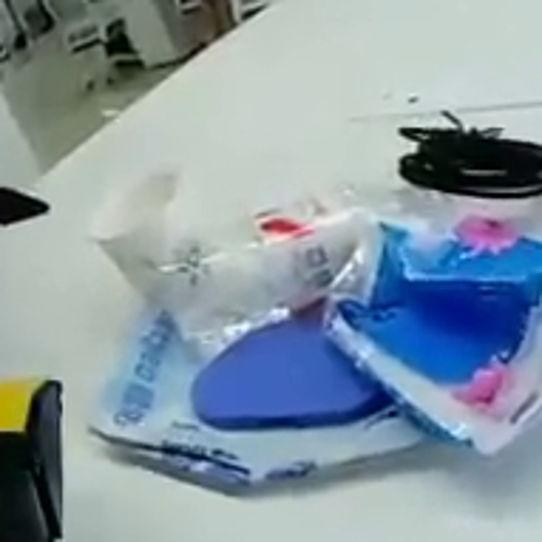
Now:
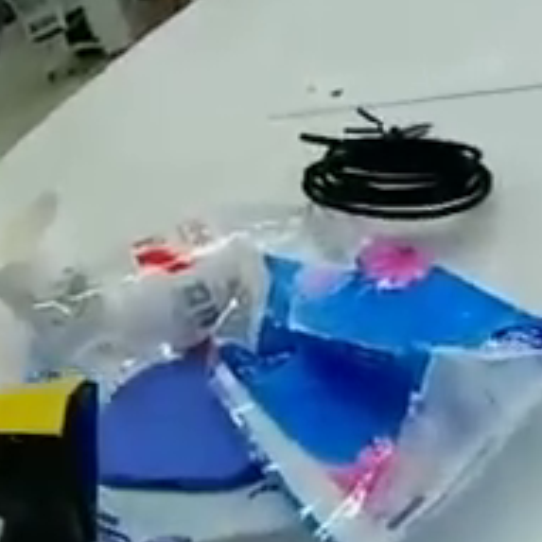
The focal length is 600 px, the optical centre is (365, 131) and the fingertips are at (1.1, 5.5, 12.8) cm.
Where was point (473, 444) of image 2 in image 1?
out of view
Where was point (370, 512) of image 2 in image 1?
[493, 414]
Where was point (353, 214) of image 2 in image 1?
[449, 194]
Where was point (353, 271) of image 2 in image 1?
[452, 240]
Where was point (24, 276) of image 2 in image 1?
[142, 243]
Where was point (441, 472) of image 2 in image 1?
out of view
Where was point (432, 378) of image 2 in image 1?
out of view
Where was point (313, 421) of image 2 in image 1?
[432, 354]
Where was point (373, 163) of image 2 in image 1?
[460, 154]
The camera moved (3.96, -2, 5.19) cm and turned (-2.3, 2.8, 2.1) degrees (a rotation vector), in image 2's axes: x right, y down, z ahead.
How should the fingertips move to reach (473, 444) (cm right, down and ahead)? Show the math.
Match in image 1: out of view, so can't triangulate
Depth ≈ 15.3 cm
Right of the camera ≈ 3.1 cm
Down from the camera ≈ 9.0 cm
Offset = (right, down, depth) − fingertips = (3.1, 9.0, 15.3) − (1.1, 5.5, 12.8) = (2.0, 3.5, 2.5) cm
If I closed now, would that point be between the fingertips? no
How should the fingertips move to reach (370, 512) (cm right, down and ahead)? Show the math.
Match in image 1: (493, 414)
Lens distortion: too large to triangulate
Depth ≈ 15.0 cm
Right of the camera ≈ 0.2 cm
Down from the camera ≈ 11.2 cm
Offset = (right, down, depth) − fingertips = (0.2, 11.2, 15.0) − (1.1, 5.5, 12.8) = (-0.9, 5.7, 2.2) cm
If I closed now, would that point be between the fingertips? no
